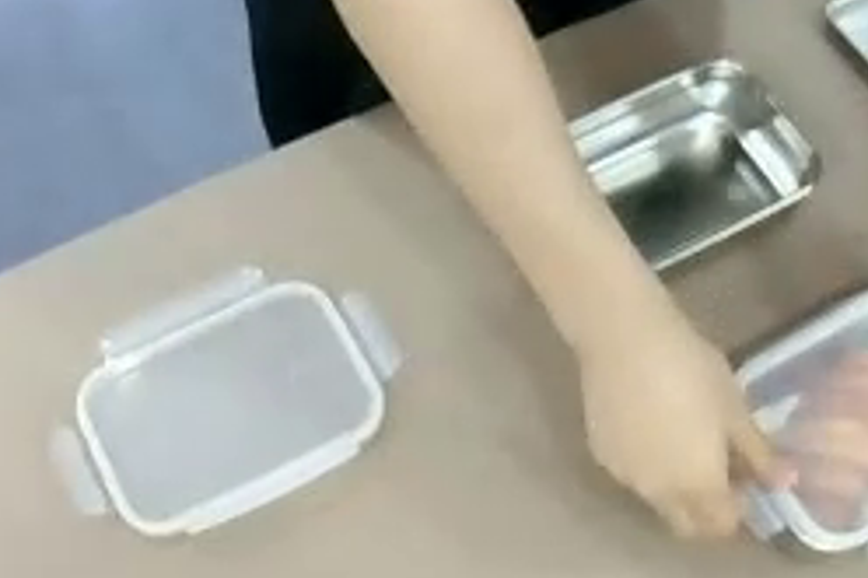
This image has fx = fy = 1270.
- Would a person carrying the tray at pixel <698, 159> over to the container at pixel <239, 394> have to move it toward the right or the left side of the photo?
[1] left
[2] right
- [1] left
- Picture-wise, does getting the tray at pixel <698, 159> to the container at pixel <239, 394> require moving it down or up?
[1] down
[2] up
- [1] down
